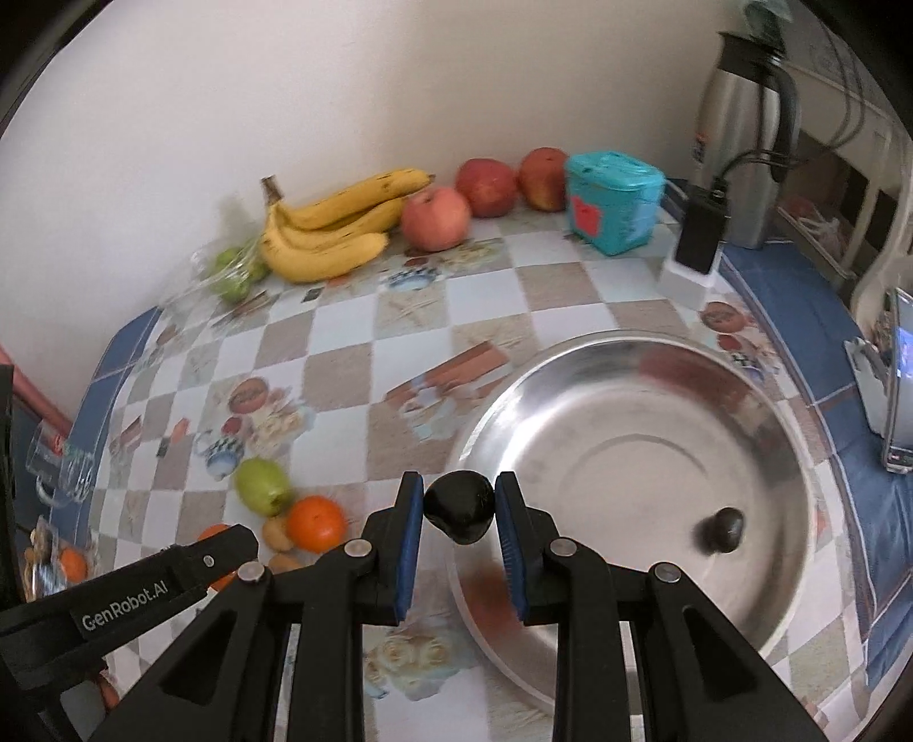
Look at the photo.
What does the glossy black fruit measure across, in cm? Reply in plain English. I'd say 2.6 cm.
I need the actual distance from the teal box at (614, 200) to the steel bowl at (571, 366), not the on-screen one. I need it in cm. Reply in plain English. roughly 16.8 cm
